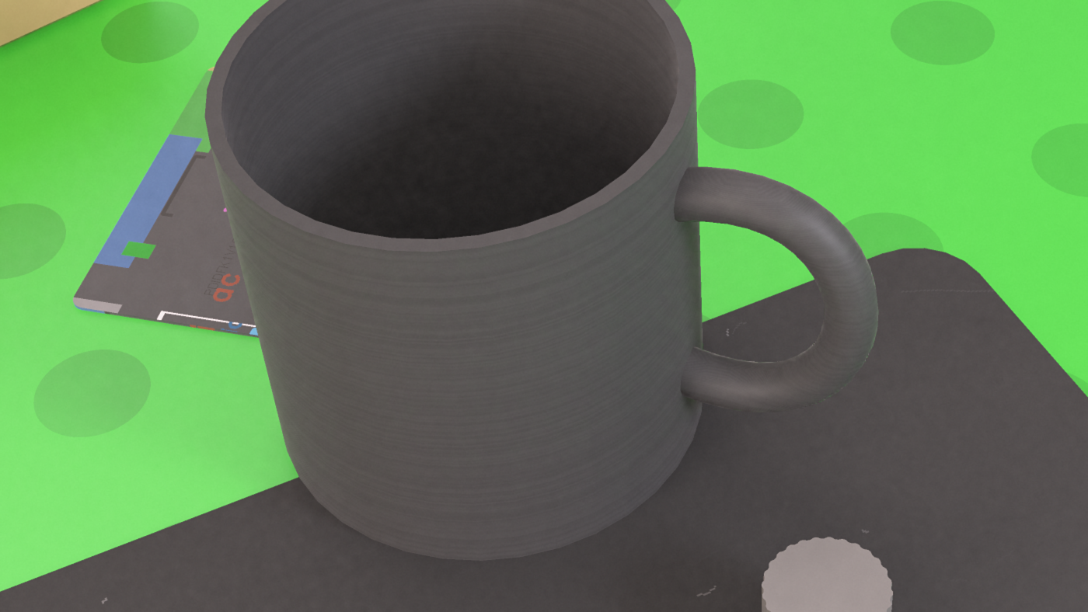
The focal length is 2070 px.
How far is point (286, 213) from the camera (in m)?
0.355
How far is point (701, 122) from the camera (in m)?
0.494
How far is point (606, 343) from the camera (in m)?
0.374
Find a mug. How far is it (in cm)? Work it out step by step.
Position in the image: (513, 327)
Edges: (252, 314), (779, 182)
Size in pixels = sqrt((779 - 252)^2 + (314 - 182)^2) = 543 px
Actual size: about 10.2 cm
Distance from the camera = focal length * actual size / size in pixels = 2070 * 10.2 / 543 = 38.9 cm
